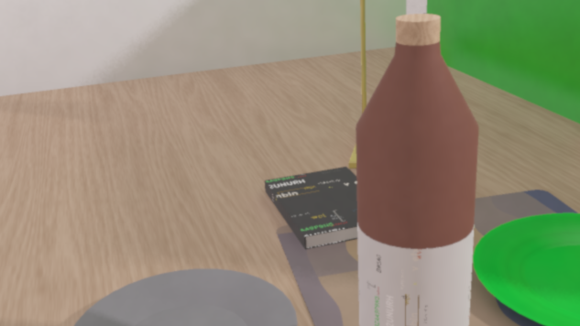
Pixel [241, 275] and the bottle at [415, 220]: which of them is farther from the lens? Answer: pixel [241, 275]
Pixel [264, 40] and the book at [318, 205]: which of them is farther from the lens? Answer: pixel [264, 40]
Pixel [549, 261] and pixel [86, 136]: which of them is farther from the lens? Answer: pixel [86, 136]
